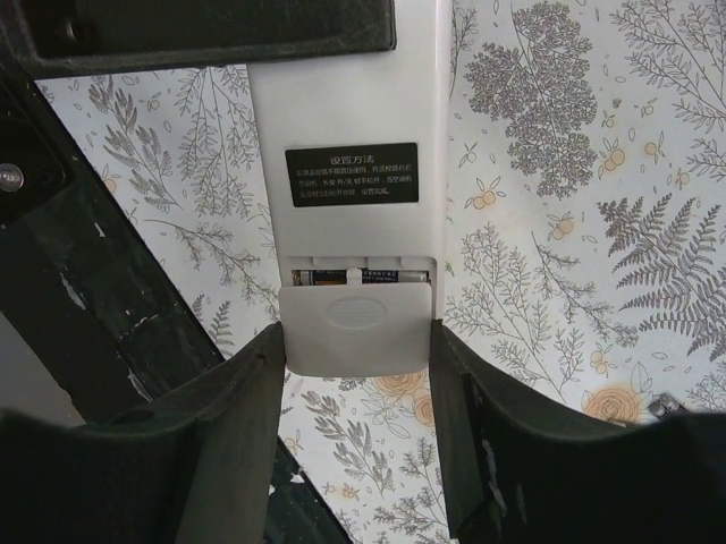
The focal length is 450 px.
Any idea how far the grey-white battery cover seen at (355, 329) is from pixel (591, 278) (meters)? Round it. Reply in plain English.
The distance is about 0.25 m.

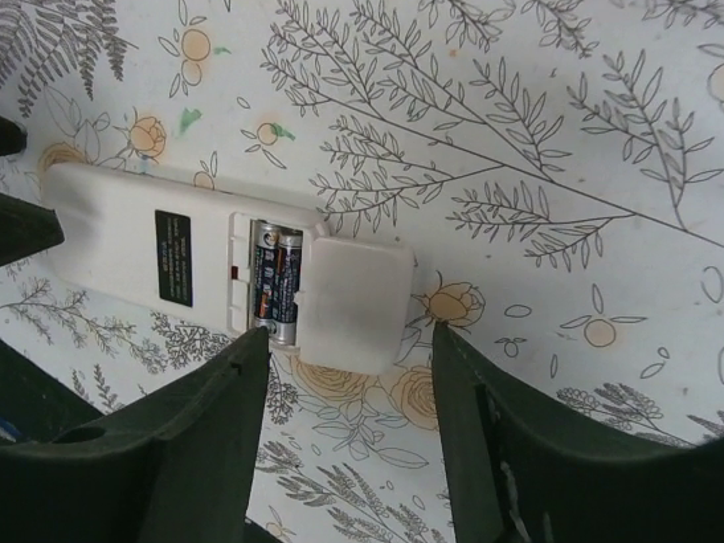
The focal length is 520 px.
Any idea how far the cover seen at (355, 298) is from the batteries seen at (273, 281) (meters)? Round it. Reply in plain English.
The distance is about 0.03 m.

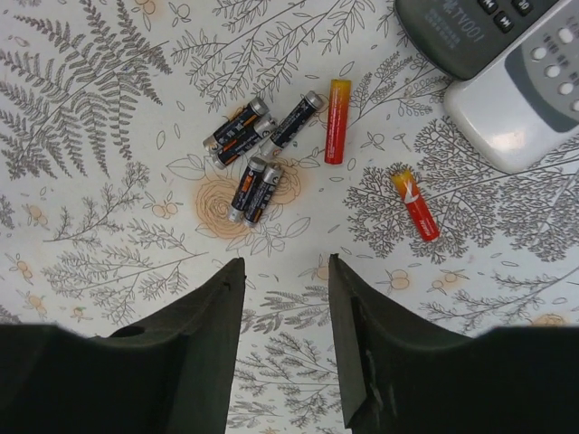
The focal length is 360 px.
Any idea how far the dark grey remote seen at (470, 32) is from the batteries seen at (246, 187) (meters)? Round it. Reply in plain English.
The distance is about 0.13 m.

